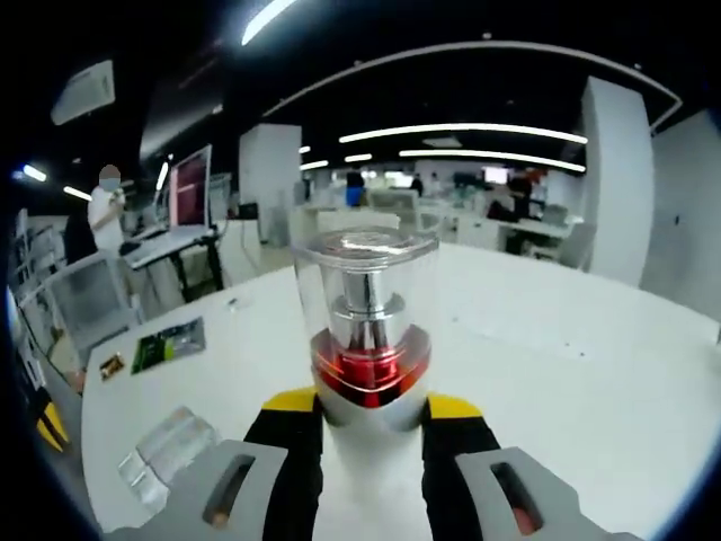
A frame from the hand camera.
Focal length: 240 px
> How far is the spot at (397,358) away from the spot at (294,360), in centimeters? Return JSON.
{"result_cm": 25.3}
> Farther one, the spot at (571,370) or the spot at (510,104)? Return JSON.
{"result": "spot at (510,104)"}
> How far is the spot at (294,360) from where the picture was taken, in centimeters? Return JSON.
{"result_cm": 28.5}
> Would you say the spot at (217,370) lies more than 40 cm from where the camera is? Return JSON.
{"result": false}
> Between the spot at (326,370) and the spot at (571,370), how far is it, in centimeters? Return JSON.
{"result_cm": 34.1}
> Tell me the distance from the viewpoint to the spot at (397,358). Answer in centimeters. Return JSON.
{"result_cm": 7.2}
